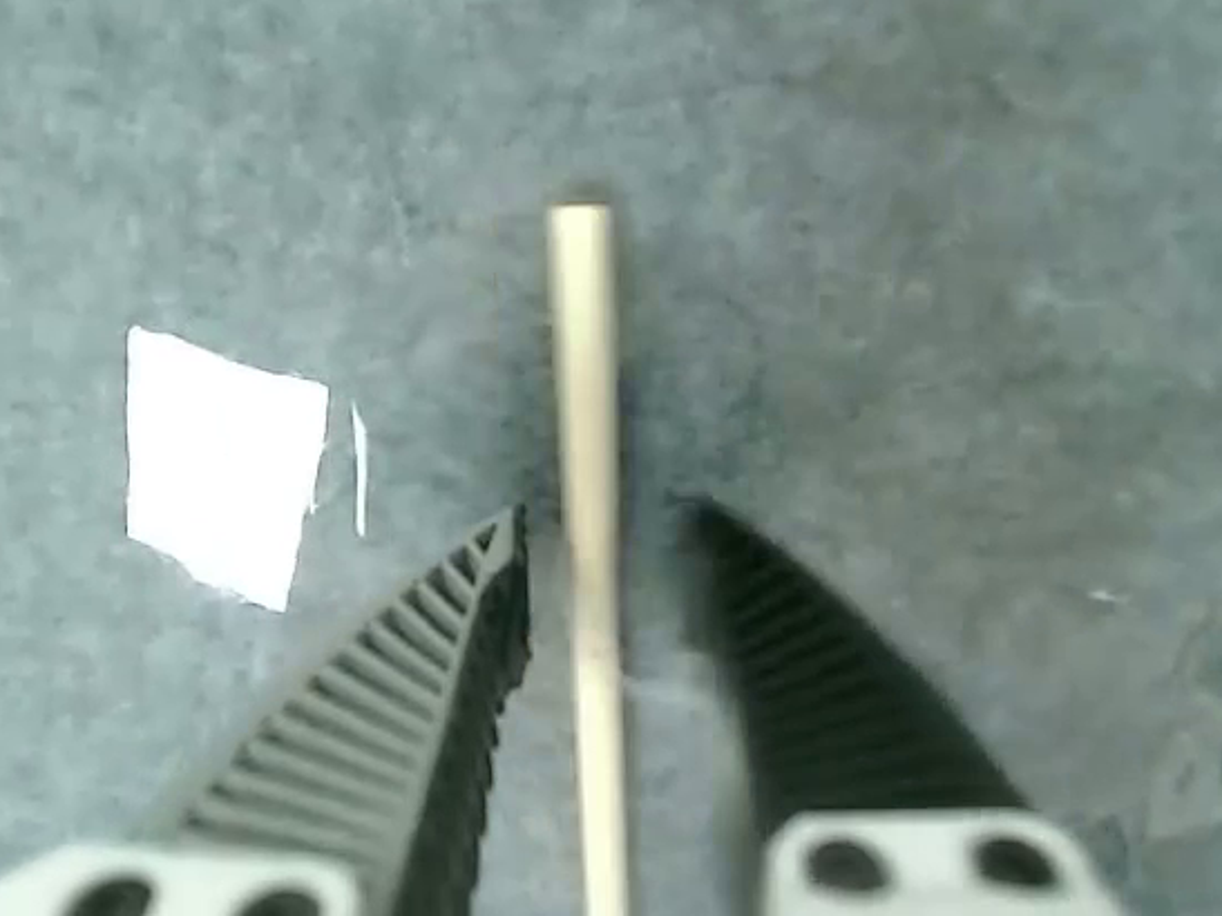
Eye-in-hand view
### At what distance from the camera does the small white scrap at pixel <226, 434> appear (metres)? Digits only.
0.117

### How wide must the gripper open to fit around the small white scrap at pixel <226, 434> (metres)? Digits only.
0.021

